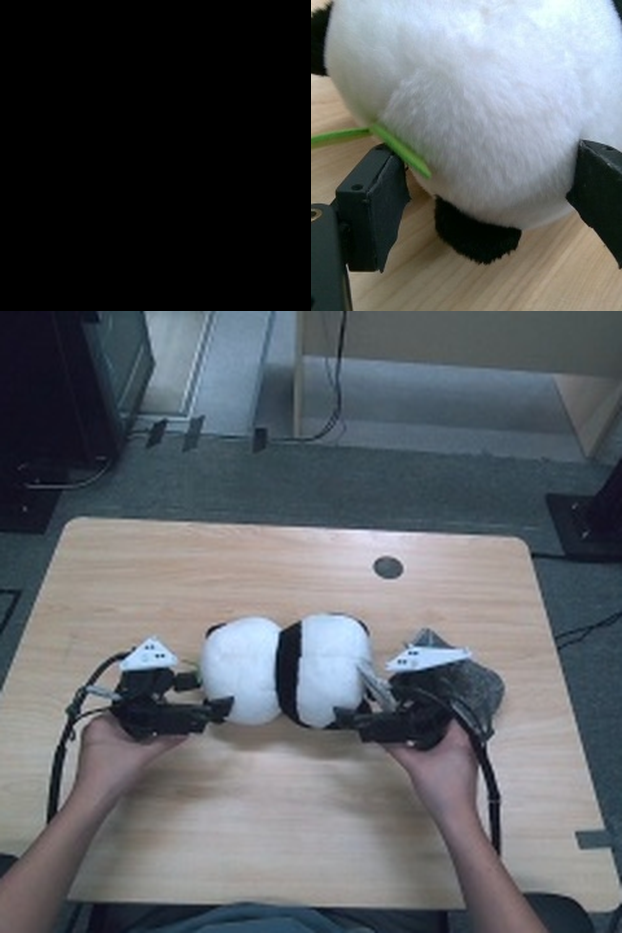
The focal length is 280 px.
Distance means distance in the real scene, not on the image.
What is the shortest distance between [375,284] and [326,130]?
93 mm

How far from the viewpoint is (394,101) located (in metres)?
0.10

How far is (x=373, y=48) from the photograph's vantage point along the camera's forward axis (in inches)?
4.03

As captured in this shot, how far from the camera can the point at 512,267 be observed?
0.494 ft

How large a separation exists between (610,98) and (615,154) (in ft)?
0.15

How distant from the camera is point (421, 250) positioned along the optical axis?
5.62 inches

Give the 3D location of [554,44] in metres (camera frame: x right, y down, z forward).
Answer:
(0.034, -0.042, 0.108)

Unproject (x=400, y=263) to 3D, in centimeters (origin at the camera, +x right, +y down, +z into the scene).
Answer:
(-3.2, 5.3, 13.7)

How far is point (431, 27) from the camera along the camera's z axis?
0.10 metres

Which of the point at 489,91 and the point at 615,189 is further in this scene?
the point at 489,91

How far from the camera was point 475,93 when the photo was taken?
0.328 ft

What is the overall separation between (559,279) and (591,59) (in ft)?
0.37

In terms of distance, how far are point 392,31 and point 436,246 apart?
4.06 inches

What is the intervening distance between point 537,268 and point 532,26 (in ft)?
0.40

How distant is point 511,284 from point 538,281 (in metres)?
0.02

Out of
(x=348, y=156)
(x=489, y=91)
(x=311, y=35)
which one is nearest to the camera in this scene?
(x=489, y=91)

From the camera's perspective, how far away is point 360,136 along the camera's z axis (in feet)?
0.54

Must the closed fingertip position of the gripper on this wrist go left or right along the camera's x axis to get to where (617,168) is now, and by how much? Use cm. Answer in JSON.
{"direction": "right", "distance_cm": 3.3}

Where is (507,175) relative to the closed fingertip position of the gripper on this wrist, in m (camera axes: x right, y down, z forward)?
(0.008, 0.006, -0.004)

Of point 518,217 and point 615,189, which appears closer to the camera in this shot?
point 615,189

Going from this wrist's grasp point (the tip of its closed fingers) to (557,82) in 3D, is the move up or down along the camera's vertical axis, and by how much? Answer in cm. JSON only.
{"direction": "up", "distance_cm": 3.0}

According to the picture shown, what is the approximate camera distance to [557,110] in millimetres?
108

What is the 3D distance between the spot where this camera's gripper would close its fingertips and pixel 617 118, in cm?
6.3

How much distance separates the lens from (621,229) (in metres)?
0.07

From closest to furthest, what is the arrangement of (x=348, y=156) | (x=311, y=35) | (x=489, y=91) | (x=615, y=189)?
(x=615, y=189) < (x=489, y=91) < (x=311, y=35) < (x=348, y=156)

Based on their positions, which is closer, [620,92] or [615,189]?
[615,189]

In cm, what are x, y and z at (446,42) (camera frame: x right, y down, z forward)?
(-0.7, -4.0, 10.0)
